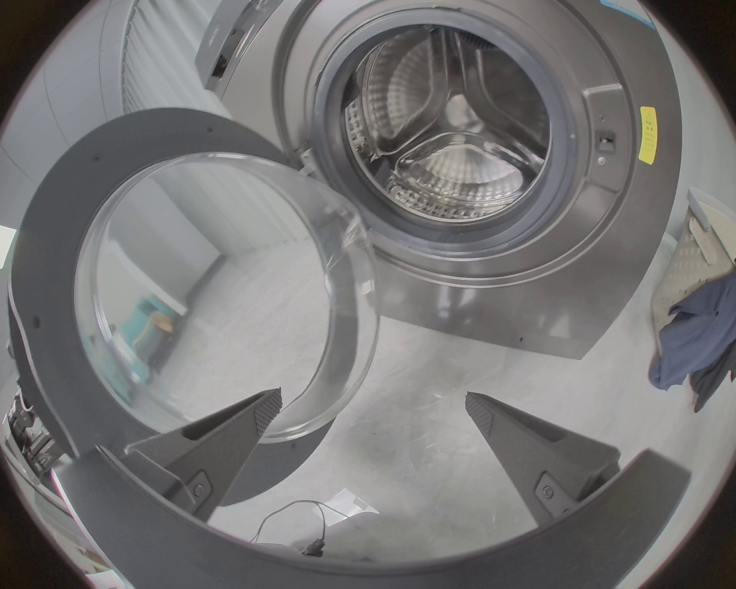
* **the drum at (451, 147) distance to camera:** 39 centimeters
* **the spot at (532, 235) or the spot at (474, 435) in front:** The spot at (532, 235)
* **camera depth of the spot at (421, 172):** 47 centimeters
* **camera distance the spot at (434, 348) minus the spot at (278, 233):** -103 centimeters
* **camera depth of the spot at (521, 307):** 30 centimeters
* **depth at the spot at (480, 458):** 31 centimeters
